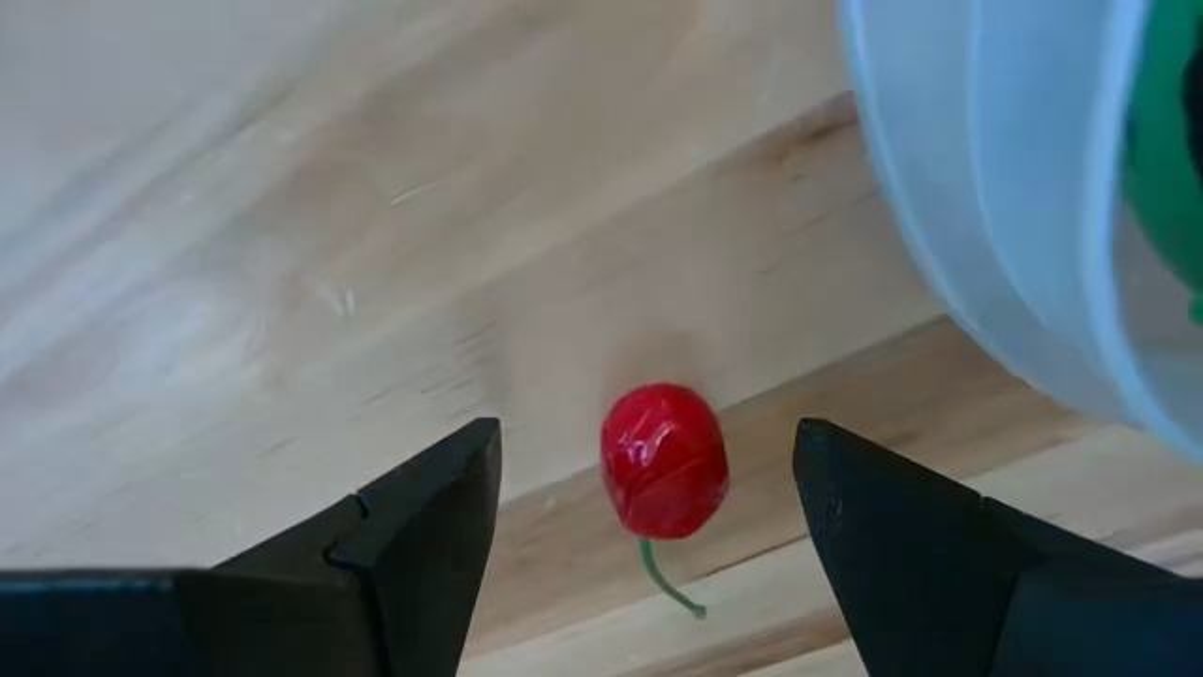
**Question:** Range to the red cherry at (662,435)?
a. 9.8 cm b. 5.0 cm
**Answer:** a

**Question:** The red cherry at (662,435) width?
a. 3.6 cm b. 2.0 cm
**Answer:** b

